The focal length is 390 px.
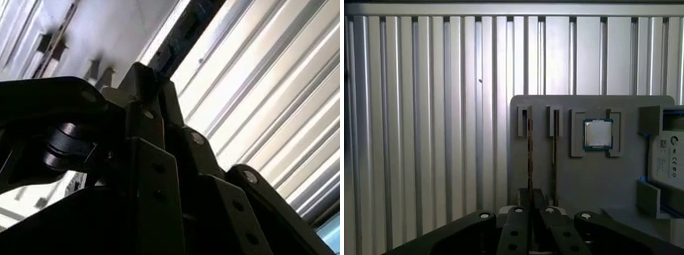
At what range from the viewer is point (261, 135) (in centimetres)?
30.5

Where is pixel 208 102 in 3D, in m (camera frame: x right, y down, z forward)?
(0.027, -0.018, 0.285)

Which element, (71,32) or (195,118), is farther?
(195,118)

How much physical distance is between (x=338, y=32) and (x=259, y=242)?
220 millimetres

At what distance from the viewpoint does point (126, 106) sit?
0.122 metres

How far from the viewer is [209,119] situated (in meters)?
0.294

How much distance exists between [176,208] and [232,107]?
0.215m

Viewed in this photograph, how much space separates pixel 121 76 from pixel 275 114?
117 mm

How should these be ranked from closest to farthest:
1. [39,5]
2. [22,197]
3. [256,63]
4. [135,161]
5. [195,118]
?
[135,161] → [39,5] → [256,63] → [195,118] → [22,197]

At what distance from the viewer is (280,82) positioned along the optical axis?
11.07 inches

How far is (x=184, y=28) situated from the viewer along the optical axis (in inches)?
5.45

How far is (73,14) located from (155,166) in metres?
0.170

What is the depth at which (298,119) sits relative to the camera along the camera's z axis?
30.0 centimetres

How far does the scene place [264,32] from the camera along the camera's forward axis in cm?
25.9

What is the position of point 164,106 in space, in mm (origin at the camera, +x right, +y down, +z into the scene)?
(-2, -7, 134)

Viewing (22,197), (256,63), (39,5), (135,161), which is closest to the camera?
(135,161)

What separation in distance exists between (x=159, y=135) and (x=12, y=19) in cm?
15.9

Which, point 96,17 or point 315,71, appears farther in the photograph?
point 315,71

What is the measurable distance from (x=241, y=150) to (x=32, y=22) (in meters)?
0.181

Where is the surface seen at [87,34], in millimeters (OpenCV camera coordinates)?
(-52, -59, 241)

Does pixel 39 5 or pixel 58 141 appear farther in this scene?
pixel 39 5

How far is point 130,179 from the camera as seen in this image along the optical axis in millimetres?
84

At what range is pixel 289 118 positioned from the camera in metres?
0.299
